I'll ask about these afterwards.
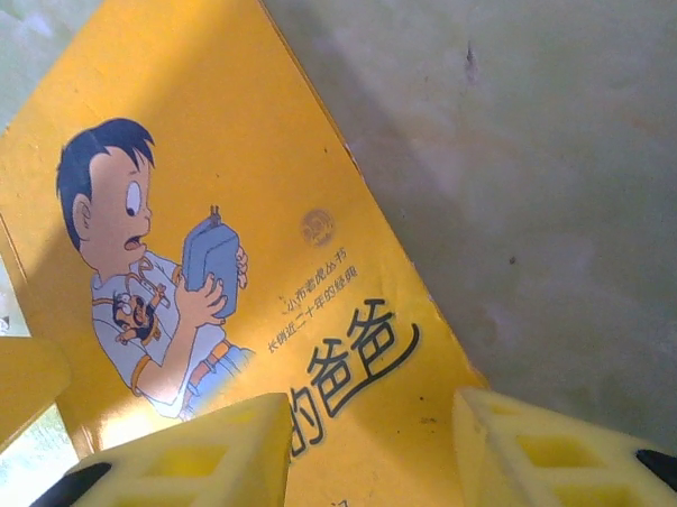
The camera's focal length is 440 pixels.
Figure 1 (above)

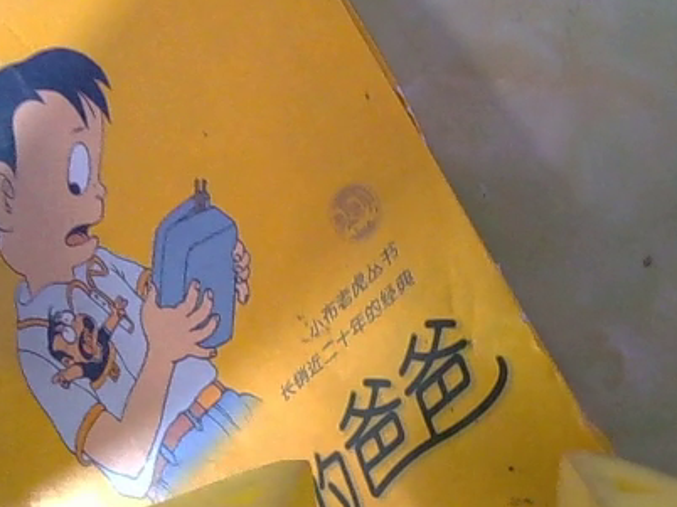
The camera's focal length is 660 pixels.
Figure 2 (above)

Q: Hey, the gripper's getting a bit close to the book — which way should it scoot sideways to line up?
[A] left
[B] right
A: A
